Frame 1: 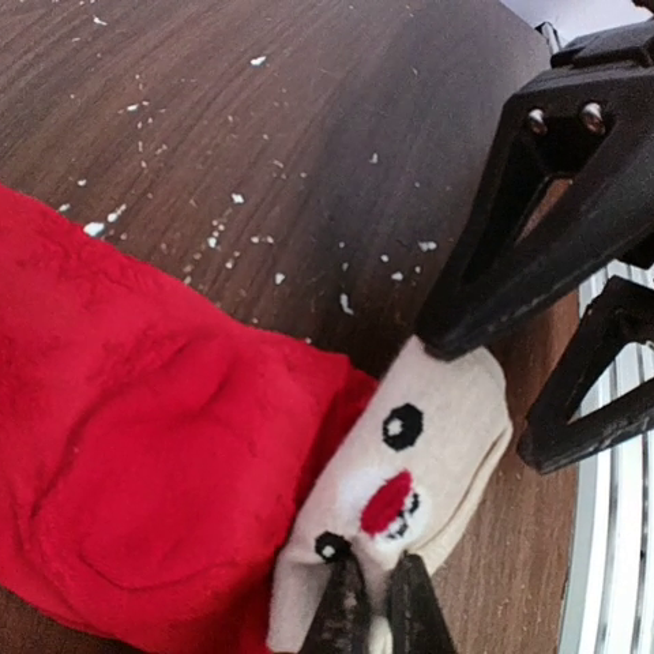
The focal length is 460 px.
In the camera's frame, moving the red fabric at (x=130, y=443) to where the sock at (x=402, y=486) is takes 52 mm to the right, 9 mm down and 7 mm forward.
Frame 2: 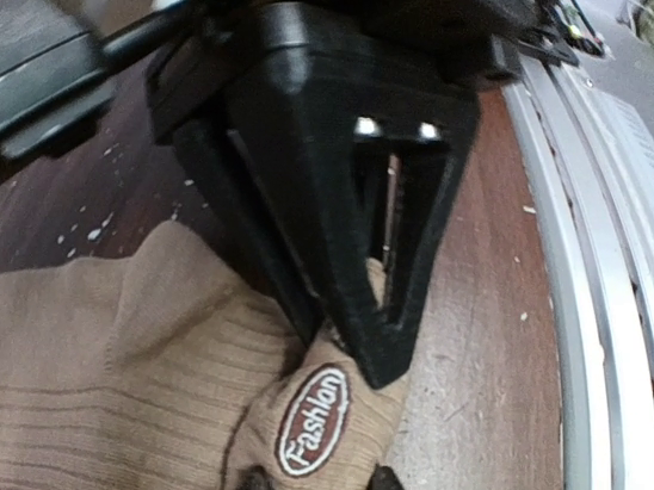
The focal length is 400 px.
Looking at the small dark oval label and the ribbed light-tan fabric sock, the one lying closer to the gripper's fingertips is the small dark oval label.
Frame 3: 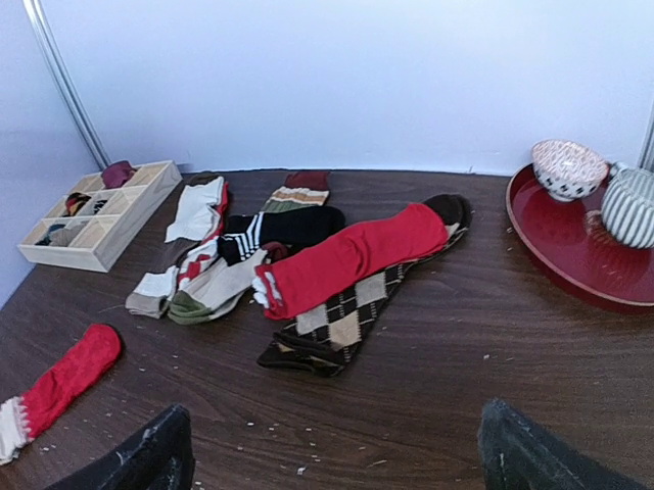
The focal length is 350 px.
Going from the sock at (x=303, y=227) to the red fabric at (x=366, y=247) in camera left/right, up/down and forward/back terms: 77 mm to the right, 26 mm down and 69 mm back.
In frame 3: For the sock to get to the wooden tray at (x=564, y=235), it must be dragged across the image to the right.
